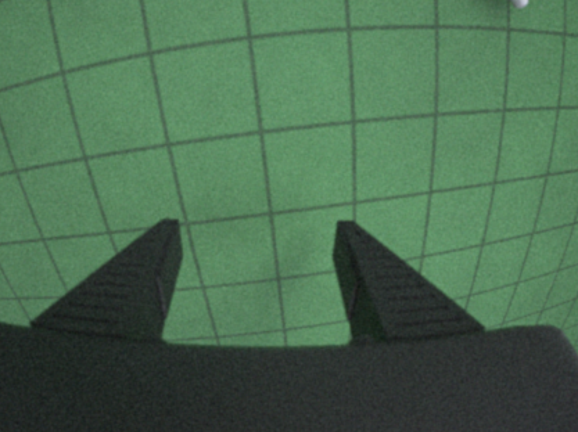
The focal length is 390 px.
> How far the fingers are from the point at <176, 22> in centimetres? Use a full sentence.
Right now, the point at <176, 22> is 6.6 centimeters from the gripper tips.
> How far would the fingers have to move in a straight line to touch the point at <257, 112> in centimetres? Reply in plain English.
Straight-line range from the fingertips to the point at <257, 112>: 3.7 centimeters.
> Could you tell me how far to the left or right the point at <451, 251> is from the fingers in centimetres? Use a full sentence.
To line the gripper up with the point at <451, 251>, it needs to move 7.4 centimeters right.
